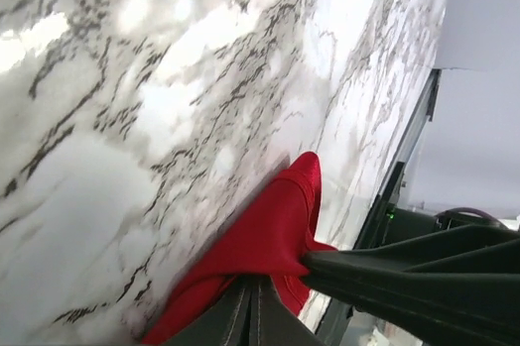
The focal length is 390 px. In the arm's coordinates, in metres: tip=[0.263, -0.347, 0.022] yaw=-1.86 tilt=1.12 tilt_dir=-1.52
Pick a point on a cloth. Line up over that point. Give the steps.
Cloth: at (270, 237)
Going straight down, the gripper lands at: (252, 278)
Offset right in the picture ≈ 0.001 m
Offset up in the picture ≈ 0.020 m
Picture right, in the arm's axes = (cos(yaw), sin(yaw)) = (cos(-1.86), sin(-1.86)) = (-0.285, -0.958)
Picture up, in the arm's axes = (-sin(yaw), cos(yaw)) = (0.958, -0.285)
Move = offset right * picture right + offset up * picture up = 0.001 * (-0.285, -0.958) + 0.020 * (0.958, -0.285) = (0.019, -0.007) m
Target = tip + move = (0.263, -0.347) + (0.019, -0.007) = (0.282, -0.354) m
Length of the move = sqrt(0.019^2 + (-0.007)^2) = 0.02025 m
Lined up already (within 0.02 m)? 0.02025 >= 0.02, so no
